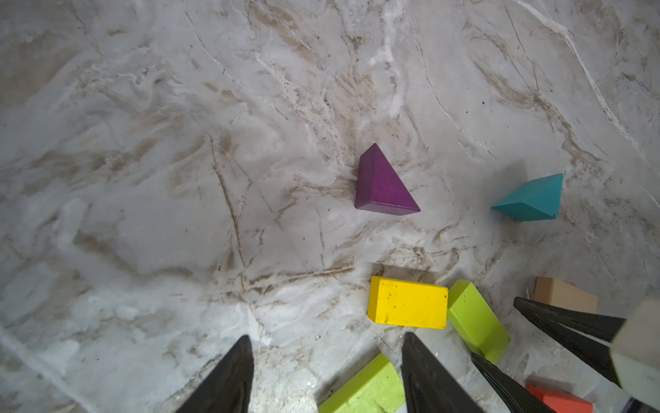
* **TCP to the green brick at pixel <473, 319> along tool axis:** 7 centimeters
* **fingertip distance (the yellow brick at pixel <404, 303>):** 10 centimeters
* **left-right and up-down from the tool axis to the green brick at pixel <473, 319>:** right: 12 centimeters, down: 7 centimeters
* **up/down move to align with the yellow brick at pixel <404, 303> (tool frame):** down: 5 centimeters
